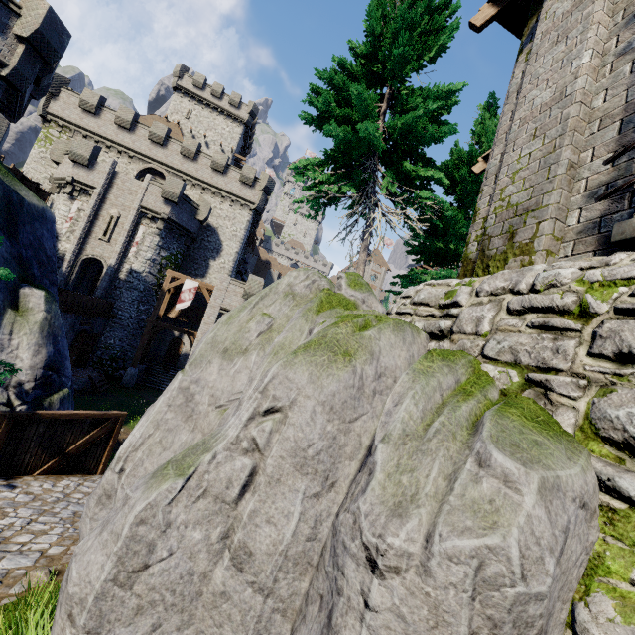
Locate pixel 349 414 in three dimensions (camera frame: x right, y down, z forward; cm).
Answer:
(28, 83, 271)

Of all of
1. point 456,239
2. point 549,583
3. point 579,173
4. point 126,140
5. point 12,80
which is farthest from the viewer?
point 126,140

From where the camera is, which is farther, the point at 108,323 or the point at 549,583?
the point at 108,323

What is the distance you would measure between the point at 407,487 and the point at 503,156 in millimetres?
5177

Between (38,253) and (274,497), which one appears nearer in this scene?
(274,497)

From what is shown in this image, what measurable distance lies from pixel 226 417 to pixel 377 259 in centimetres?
7536

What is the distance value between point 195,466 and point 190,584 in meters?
0.73

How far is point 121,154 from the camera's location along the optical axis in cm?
3034

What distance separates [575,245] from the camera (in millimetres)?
3330

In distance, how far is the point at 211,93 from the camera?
145 ft

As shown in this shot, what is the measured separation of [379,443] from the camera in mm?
2066

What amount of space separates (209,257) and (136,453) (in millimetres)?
29535

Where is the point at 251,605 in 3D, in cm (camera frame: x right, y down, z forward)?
(-43, 187, 206)

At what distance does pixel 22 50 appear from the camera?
13.4m

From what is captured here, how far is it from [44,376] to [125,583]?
1394 centimetres

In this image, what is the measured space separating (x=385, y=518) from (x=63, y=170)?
34.8 m

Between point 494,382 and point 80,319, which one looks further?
point 80,319

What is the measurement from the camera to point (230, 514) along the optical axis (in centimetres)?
235

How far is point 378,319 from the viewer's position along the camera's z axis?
12.3 ft

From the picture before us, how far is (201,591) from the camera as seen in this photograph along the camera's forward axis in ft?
7.10

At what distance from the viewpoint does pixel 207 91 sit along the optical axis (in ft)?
145

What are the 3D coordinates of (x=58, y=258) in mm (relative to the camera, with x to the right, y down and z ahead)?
(-20545, -4675, 25141)

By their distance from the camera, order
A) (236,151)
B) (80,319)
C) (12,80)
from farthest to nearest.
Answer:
(236,151) → (80,319) → (12,80)
